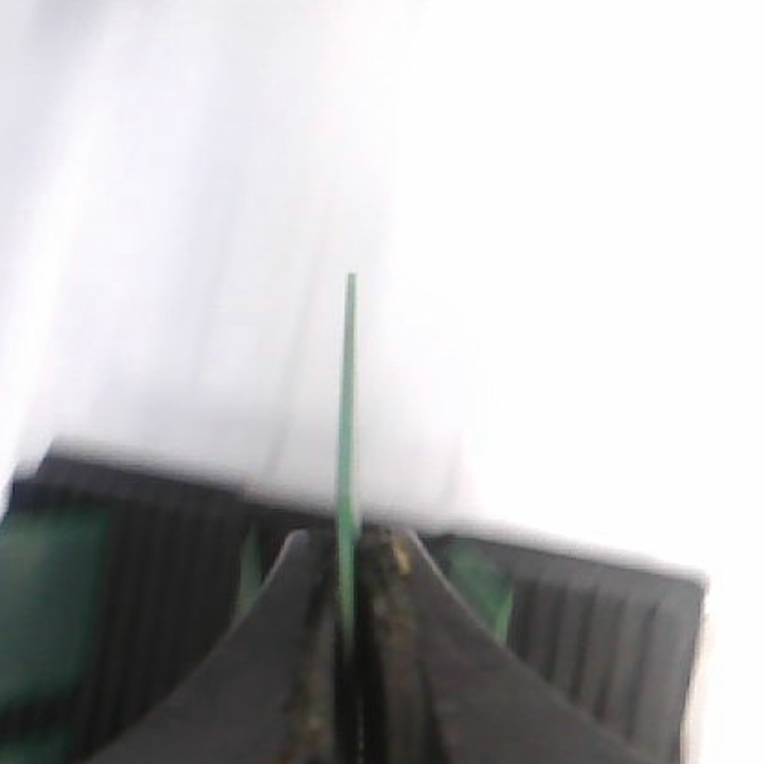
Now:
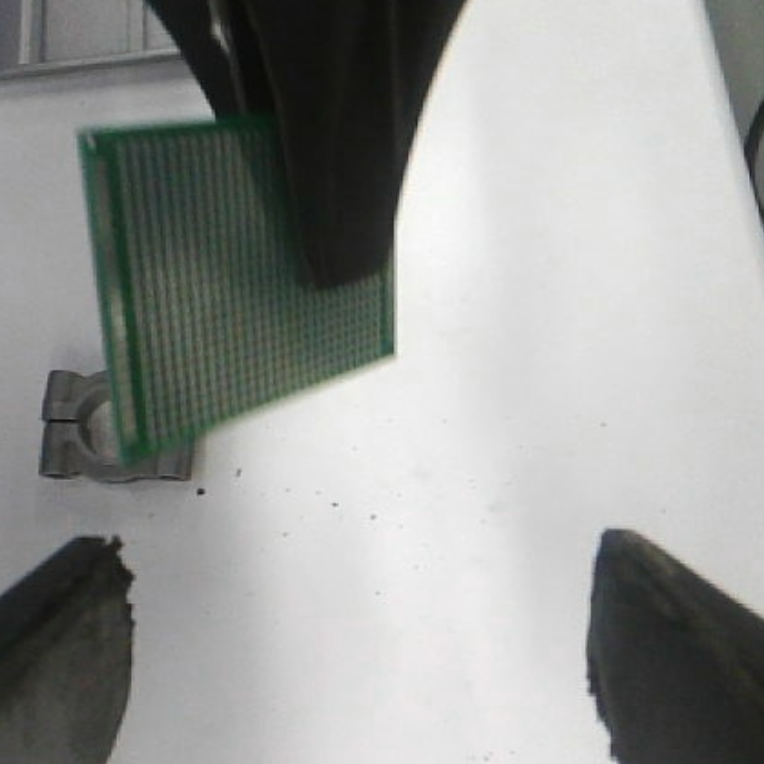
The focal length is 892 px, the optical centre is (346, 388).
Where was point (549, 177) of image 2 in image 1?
out of view
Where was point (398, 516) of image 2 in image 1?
[674, 48]
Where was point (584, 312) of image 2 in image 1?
out of view
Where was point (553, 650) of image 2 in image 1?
out of view
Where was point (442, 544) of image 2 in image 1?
[708, 76]
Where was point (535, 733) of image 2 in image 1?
[751, 236]
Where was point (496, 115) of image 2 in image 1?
out of view
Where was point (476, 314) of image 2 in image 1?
out of view
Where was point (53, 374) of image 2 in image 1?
out of view
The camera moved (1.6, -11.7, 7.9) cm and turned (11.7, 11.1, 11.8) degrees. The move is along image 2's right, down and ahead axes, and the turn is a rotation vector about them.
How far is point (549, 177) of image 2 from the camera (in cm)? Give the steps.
In image 1: out of view, so can't triangulate
Depth by eye ≈ 34.3 cm
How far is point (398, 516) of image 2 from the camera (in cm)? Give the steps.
In image 1: (674, 48)
Lens distortion: small
Corrected for the turn = (674, 48) rotated by (-11.7, -11.1, -11.8) degrees = (426, 217)
Shift in y = 217 - 516 = -299 px
Pixels from centre = 217 - 388 = -171 px
Depth = (focal length * move down - pixels from centre * move ahead) / shift = (892 * (-11.7) - (-171) * 7.9) / (-299) = (-10436.4 - (-1350.9)) / (-299) = -9085.5 / (-299) = 30.4 cm
